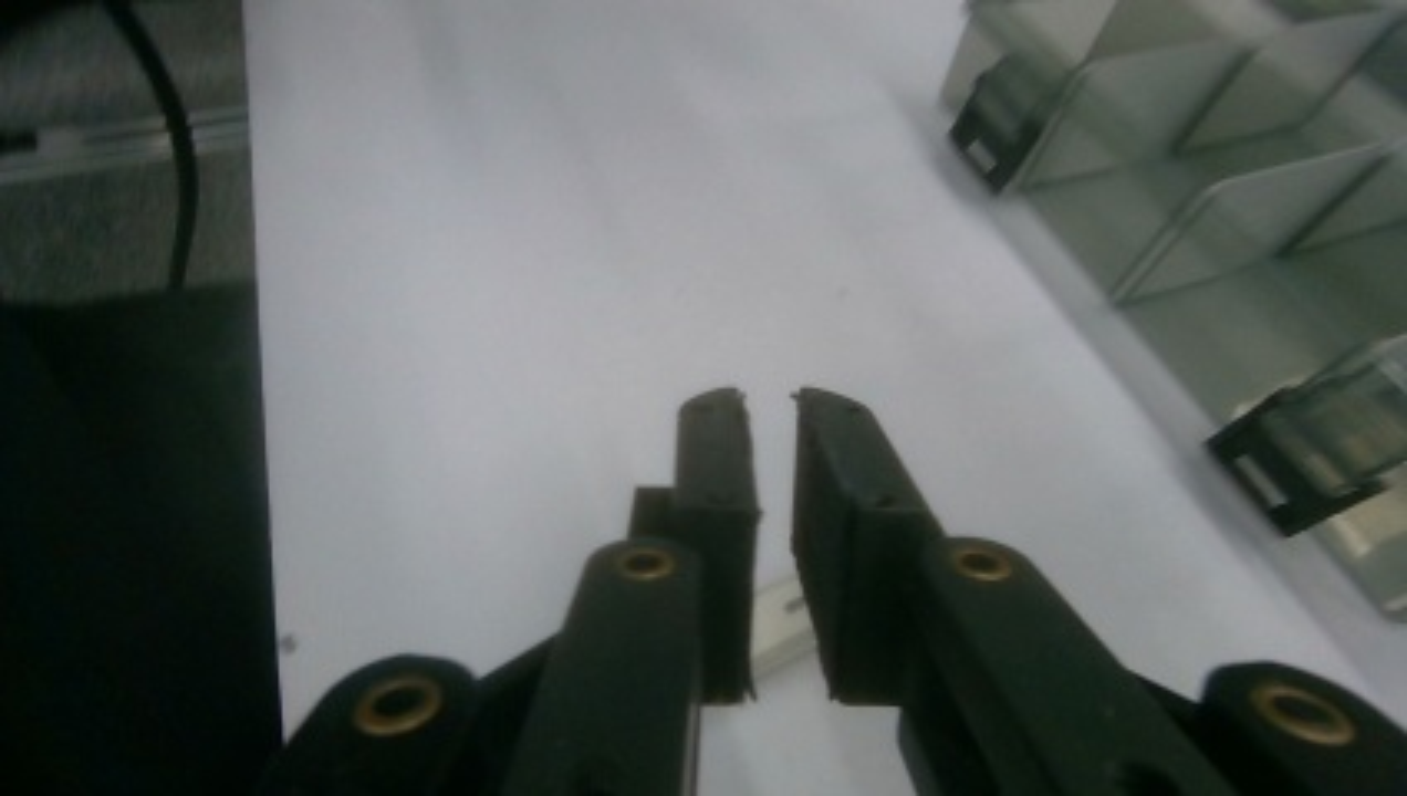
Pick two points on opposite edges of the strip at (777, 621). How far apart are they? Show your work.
Real span ≈ 1.5 cm
Opposite edges: (771, 586), (784, 661)
Span in pixels = sqrt((784 - 771)^2 + (661 - 586)^2) = 76 px
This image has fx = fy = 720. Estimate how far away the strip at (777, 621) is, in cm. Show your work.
Depth = focal length * real span / span in pixels = 720 * 1.5 / 76 = 14.2 cm
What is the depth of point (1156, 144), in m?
0.231
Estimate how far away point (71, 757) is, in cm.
12.3
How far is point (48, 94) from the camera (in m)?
1.063
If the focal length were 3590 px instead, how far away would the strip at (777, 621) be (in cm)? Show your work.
Depth = focal length * real span / span in pixels = 3590 * 1.5 / 76 = 70.9 cm
